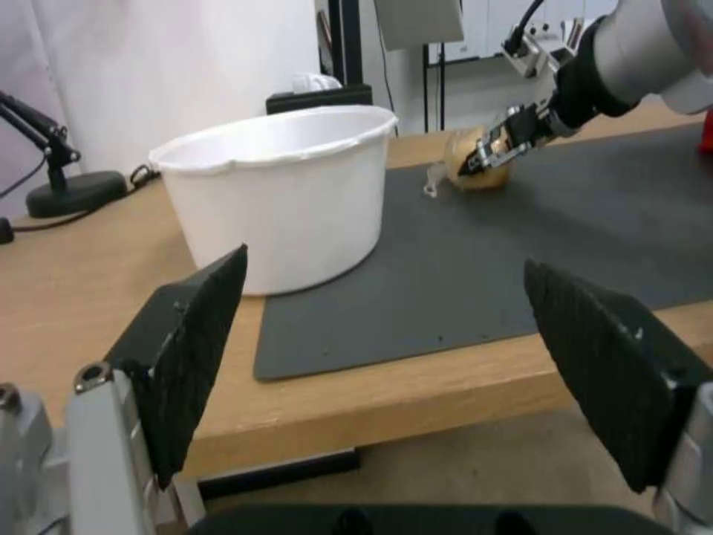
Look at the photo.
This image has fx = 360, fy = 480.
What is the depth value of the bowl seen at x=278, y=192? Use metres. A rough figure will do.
The depth is 0.26 metres.
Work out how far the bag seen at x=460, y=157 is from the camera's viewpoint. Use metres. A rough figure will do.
The depth is 0.46 metres.
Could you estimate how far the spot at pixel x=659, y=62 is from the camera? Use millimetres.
264 millimetres from the camera.
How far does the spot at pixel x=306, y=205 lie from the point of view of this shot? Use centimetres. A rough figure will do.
That's 27 centimetres.
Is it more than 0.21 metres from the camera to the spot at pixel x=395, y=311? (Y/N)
Y.
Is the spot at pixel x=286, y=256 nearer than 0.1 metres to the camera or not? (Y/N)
N.
